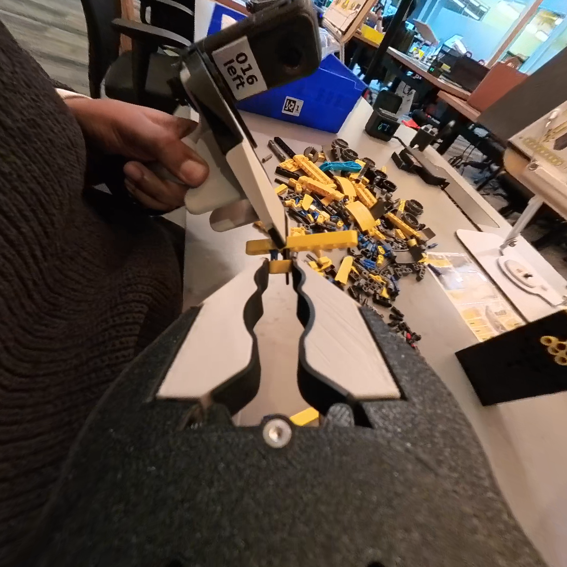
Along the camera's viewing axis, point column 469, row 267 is 40.5 cm out.
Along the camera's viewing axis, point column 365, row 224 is 34.8 cm out.
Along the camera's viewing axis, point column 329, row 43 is 39.0 cm out.
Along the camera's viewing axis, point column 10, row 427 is 8.9 cm out.
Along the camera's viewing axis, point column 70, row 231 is 13.0 cm out.
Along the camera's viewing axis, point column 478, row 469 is 5.0 cm out.
